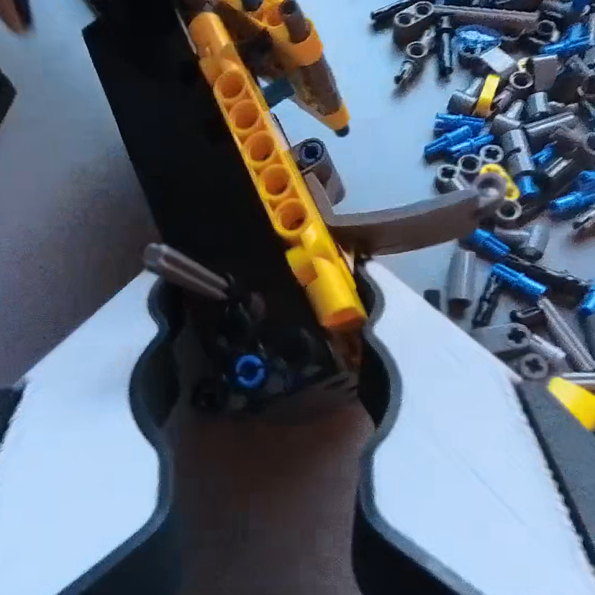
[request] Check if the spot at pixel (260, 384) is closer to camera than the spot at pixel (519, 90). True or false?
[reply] True
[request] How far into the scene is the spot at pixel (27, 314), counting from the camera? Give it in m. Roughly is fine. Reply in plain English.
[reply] It's 0.18 metres away.
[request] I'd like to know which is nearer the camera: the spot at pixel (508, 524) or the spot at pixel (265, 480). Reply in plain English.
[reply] The spot at pixel (508, 524) is closest.
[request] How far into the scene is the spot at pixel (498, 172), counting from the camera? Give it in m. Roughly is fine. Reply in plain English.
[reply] It's roughly 0.19 metres from the lens.
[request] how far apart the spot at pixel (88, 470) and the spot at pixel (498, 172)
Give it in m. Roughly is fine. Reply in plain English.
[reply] About 0.16 metres, straight-line.
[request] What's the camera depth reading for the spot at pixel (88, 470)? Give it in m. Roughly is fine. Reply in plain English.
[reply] Roughly 0.08 metres from the viewpoint.
